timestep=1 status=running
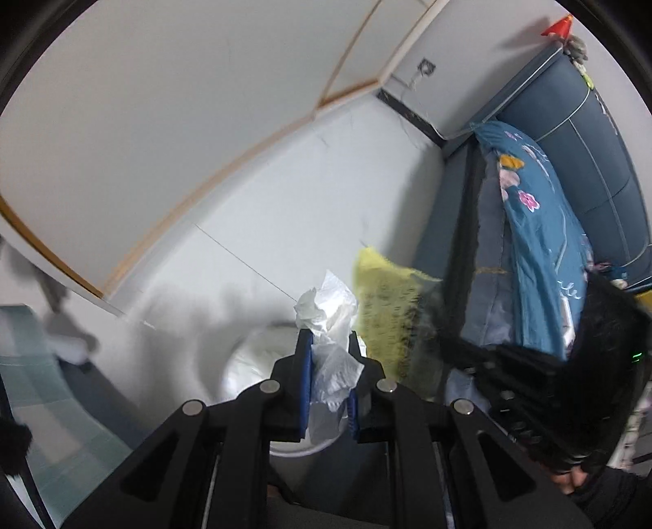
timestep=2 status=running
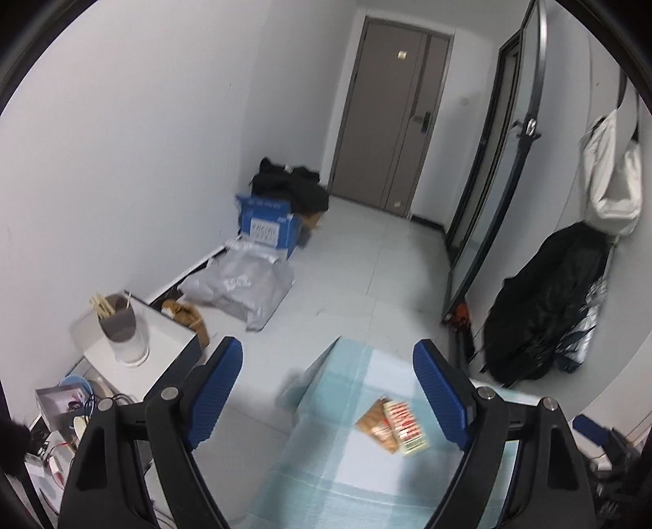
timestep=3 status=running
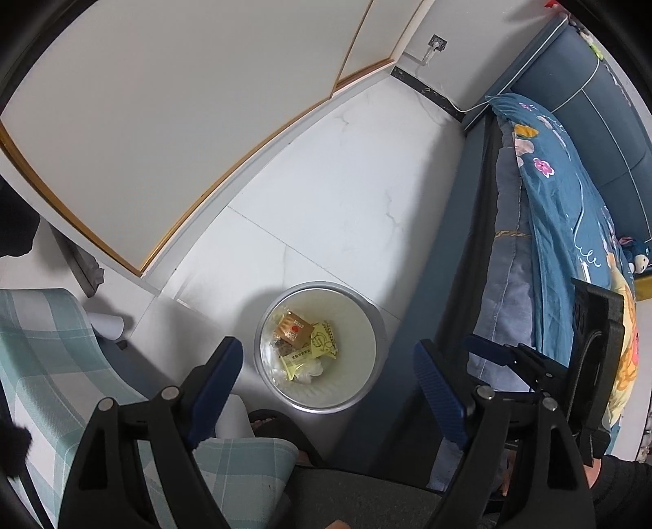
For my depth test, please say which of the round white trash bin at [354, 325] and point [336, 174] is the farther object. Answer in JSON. {"result": "point [336, 174]"}
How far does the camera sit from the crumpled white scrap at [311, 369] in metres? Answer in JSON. {"result_m": 0.464}
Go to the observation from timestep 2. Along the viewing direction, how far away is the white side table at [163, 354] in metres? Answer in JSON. {"result_m": 0.558}
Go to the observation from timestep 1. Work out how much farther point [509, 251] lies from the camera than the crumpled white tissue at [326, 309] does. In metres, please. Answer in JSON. {"result_m": 0.243}
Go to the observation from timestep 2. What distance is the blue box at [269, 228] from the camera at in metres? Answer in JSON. {"result_m": 1.169}
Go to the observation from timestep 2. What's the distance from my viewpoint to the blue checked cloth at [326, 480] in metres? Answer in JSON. {"result_m": 0.194}
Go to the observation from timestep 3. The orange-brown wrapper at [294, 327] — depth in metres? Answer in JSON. {"result_m": 0.472}
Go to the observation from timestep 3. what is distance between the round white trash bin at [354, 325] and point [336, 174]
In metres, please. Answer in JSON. {"result_m": 0.479}
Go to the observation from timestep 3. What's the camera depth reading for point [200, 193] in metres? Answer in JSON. {"result_m": 0.440}
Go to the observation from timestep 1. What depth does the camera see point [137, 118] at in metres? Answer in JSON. {"result_m": 0.178}
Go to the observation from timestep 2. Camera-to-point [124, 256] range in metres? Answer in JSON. {"result_m": 0.580}
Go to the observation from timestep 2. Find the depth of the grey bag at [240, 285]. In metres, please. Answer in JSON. {"result_m": 0.844}
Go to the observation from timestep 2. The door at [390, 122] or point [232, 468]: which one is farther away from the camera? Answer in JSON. {"result": "door at [390, 122]"}
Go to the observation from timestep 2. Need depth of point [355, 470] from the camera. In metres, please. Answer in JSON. {"result_m": 0.208}
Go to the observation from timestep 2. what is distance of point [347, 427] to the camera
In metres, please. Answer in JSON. {"result_m": 0.251}
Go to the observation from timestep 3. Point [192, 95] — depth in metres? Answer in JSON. {"result_m": 0.234}
